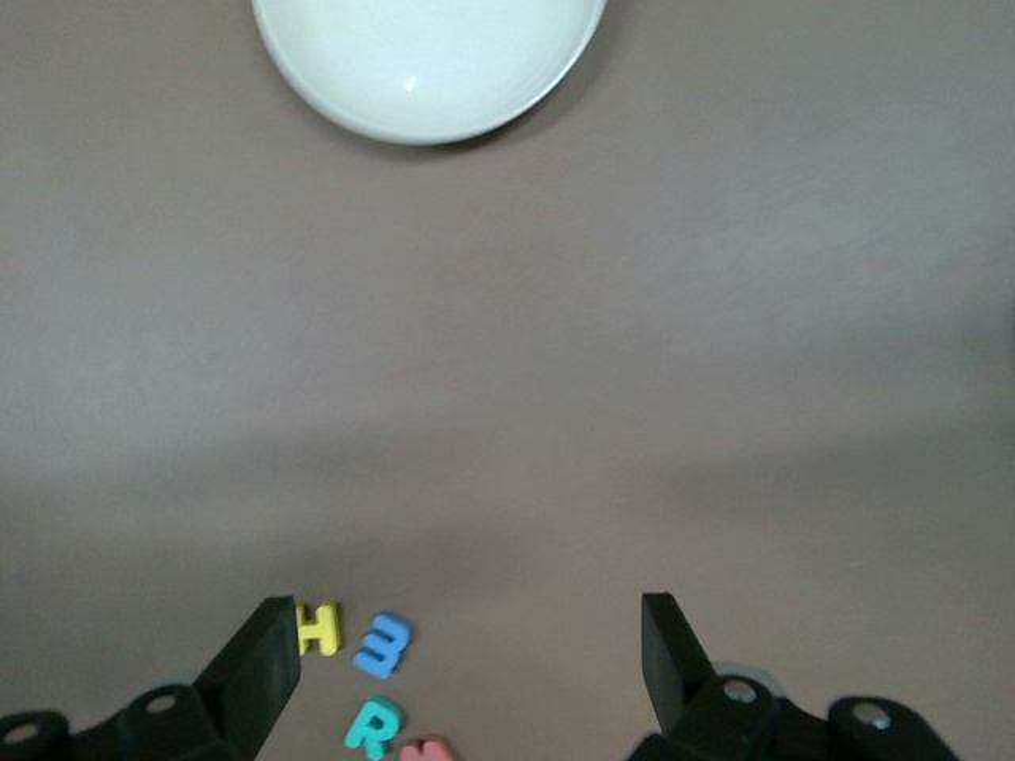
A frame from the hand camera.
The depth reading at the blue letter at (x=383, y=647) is three hundred seventy-six millimetres.
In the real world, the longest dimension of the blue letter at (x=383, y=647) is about forty millimetres.
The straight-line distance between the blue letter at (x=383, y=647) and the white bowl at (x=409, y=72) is three hundred forty-six millimetres.
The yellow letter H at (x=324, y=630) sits three hundred seventy-seven millimetres from the camera.
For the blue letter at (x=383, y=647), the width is twenty-four millimetres.
